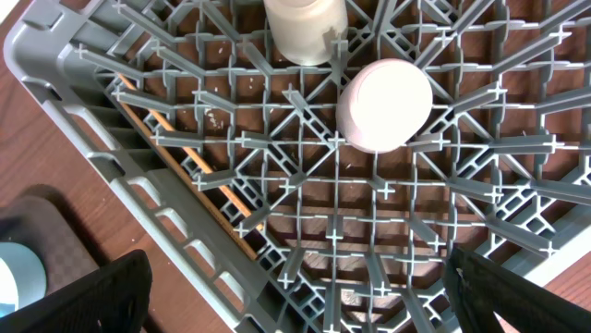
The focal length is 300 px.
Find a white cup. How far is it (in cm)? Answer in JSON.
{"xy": [384, 104], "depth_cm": 20.7}
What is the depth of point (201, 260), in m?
0.283
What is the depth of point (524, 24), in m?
0.270
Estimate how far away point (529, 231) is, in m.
0.256
